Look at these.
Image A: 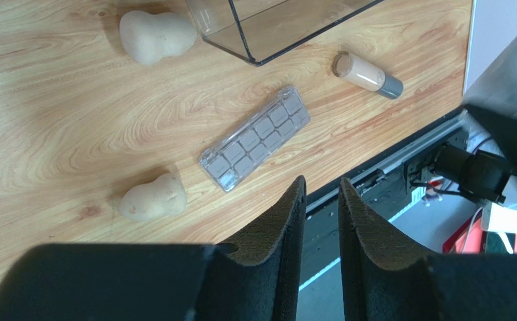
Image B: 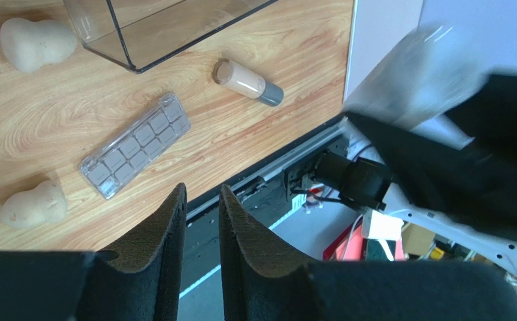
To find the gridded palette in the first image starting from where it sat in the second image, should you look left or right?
right

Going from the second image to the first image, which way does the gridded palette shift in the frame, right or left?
right

